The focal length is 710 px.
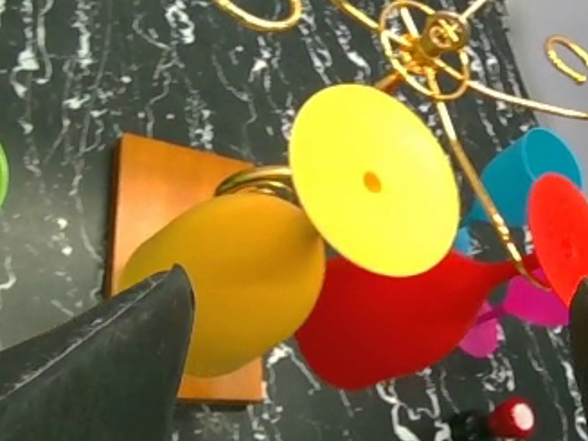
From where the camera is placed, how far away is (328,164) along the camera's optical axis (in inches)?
9.73

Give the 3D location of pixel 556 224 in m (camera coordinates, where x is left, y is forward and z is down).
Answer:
(-0.123, 0.318, 0.002)

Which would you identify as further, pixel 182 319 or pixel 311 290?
pixel 311 290

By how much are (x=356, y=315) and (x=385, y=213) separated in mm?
143

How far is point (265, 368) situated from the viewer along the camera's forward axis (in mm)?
590

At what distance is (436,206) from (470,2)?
32.72 inches

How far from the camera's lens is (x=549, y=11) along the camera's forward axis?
3.383ft

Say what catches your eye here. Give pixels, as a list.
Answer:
- teal glass [534, 170]

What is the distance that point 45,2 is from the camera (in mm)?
626

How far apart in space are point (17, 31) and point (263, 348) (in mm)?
401

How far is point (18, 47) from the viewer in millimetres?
595

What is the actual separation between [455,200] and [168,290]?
156 millimetres

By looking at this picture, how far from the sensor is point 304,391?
599 millimetres

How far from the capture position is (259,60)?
73.2cm

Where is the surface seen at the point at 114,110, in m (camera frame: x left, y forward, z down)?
(0.150, 0.617, -0.093)

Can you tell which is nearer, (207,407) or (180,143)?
(207,407)

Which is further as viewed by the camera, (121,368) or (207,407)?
(207,407)

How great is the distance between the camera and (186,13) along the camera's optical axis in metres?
0.705
